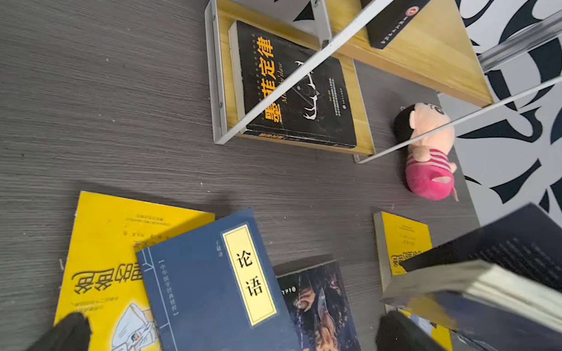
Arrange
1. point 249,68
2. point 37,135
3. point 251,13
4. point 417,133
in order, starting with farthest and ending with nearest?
point 417,133 > point 251,13 > point 249,68 > point 37,135

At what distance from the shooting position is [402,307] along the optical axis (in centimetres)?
31.9

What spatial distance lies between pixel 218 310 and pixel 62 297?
0.463ft

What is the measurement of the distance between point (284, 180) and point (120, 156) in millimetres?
230

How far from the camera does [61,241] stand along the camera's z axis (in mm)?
250

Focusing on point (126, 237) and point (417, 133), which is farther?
point (417, 133)

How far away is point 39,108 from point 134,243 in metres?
0.158

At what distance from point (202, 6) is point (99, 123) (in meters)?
0.248

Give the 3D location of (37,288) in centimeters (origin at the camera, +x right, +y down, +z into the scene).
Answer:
(-20.7, 9.0, 23.1)

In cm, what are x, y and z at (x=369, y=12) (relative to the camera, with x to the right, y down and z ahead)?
(5.7, -10.2, 20.9)

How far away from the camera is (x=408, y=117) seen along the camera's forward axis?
641 millimetres

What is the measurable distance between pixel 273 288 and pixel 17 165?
0.277 m

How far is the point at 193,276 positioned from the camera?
29.6 centimetres

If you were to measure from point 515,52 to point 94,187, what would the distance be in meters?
0.968

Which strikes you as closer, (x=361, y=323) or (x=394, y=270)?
(x=361, y=323)

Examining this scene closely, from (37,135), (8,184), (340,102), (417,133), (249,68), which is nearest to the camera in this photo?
(8,184)

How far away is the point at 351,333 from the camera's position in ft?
1.408

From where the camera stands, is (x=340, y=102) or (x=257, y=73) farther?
(x=340, y=102)

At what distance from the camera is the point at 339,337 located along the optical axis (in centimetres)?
41.3

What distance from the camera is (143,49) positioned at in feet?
1.162

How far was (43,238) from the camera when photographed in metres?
0.242

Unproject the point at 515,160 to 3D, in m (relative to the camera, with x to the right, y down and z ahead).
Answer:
(0.546, -0.036, 0.824)

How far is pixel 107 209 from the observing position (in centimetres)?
26.5
